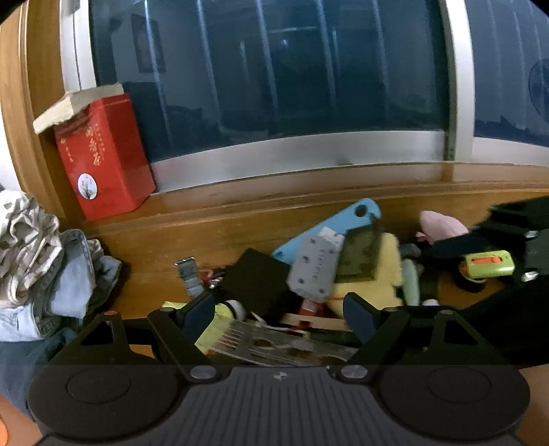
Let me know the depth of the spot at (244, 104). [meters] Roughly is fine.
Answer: The z-distance from the camera to the spot at (244, 104) is 0.37 meters.
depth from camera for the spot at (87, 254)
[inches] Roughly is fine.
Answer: The z-distance from the camera to the spot at (87, 254) is 11 inches.
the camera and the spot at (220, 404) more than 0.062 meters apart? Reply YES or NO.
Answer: NO.
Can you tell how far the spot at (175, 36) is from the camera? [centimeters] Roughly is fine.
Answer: From the viewpoint of this photo, the spot at (175, 36) is 30 centimeters away.
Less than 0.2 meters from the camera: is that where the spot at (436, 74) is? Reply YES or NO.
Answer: NO.
